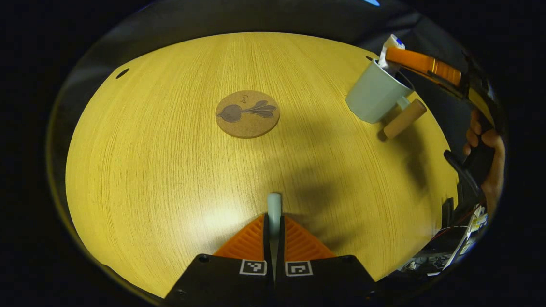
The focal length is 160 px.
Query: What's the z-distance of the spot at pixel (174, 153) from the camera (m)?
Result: Roughly 0.157 metres.
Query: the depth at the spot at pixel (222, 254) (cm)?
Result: 7.8 centimetres from the camera.
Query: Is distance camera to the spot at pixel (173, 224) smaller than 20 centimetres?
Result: Yes.
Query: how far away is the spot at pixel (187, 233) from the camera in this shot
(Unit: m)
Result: 0.122 metres from the camera.
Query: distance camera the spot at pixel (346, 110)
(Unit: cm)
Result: Somewhere near 22.6 centimetres.
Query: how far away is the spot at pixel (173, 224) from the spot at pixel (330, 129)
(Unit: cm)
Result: 23.5 centimetres or so.
